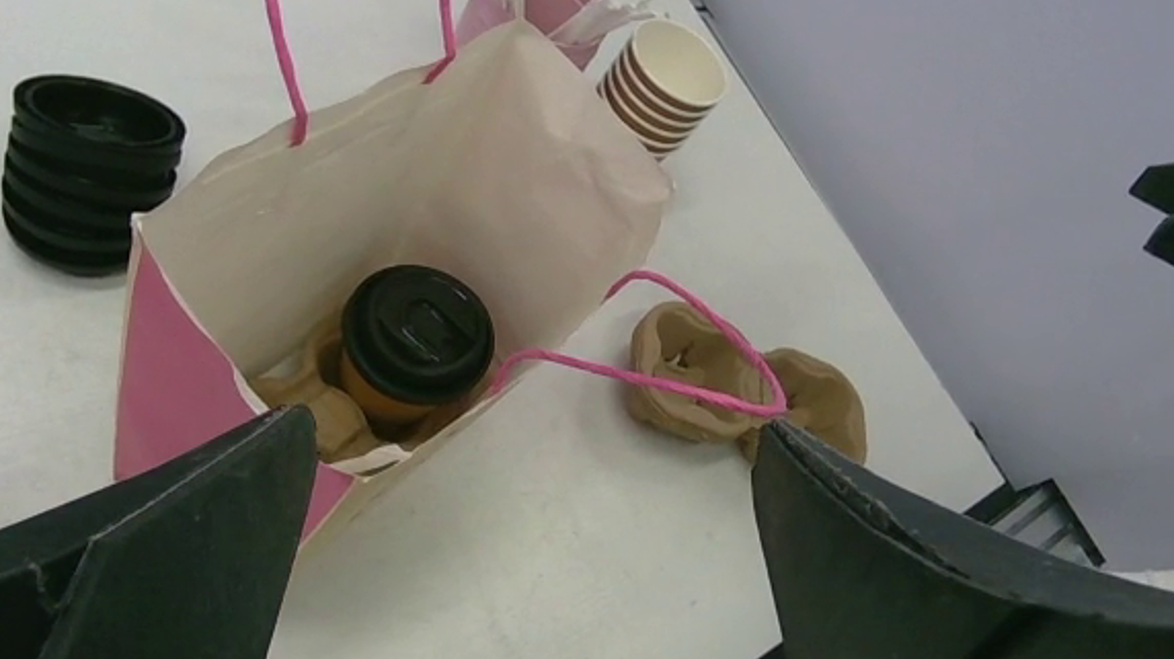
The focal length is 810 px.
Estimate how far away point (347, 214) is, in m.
0.399
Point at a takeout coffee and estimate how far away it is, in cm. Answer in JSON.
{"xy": [419, 329], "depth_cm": 45.9}
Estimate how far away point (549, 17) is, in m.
0.660
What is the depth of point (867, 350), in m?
0.812
